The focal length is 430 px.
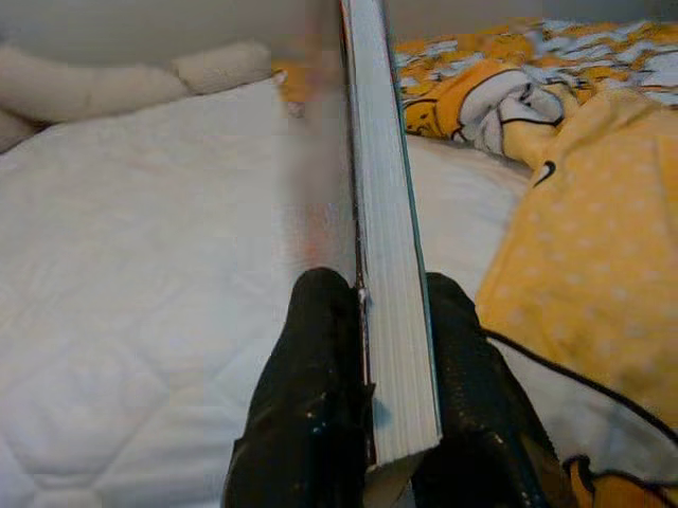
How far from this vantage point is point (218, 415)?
0.302 meters

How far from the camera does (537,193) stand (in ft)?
1.204

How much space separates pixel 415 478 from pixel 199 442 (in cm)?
27.4

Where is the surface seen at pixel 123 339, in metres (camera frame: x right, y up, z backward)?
(-0.185, -0.075, -0.365)

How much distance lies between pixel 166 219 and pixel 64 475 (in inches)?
12.96

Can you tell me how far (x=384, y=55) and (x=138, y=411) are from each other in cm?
30.6

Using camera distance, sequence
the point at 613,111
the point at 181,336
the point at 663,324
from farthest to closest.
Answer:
the point at 613,111, the point at 181,336, the point at 663,324

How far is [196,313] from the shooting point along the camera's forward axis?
37.8 centimetres

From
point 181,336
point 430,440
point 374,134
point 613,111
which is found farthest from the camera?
point 613,111

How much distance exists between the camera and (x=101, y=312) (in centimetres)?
40.1

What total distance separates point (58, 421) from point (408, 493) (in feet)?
1.087

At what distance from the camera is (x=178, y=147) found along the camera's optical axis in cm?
81.8

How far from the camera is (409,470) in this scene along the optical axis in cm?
6.2

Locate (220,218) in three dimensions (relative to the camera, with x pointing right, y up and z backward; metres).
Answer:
(-0.145, 0.042, -0.525)

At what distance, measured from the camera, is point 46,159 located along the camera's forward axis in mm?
899

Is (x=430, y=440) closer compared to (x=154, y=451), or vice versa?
(x=430, y=440)

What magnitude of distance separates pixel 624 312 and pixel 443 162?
300 mm

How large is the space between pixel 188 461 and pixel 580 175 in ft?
1.258

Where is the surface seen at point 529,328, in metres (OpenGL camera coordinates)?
(0.128, -0.051, -0.286)

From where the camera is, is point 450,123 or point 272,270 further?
point 450,123

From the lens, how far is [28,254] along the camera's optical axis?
52.9 cm

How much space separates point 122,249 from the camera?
502 mm

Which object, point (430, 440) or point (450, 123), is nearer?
point (430, 440)
